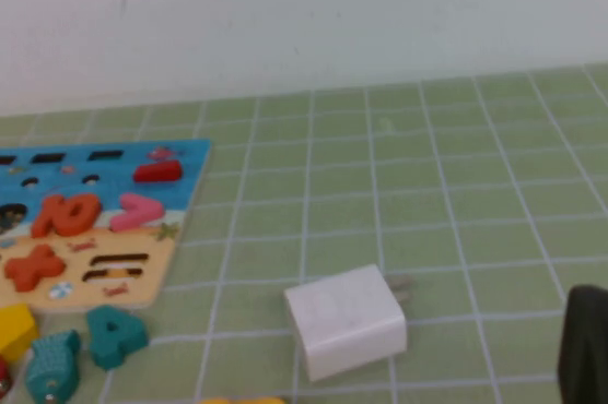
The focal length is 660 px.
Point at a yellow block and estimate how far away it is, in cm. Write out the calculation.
Position in the image: (18, 327)
Endpoints: (19, 304), (19, 359)
Size in pixels = 359 - 304 = 55 px
Physical size ≈ 3.4 cm
Distance = focal length × physical size / size in pixels = 660 × 3.4 / 55 = 40.8 cm
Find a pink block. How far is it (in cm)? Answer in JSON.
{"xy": [142, 210], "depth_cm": 47.2}
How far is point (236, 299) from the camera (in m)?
0.407
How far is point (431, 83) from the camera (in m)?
0.629
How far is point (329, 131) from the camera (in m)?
0.568
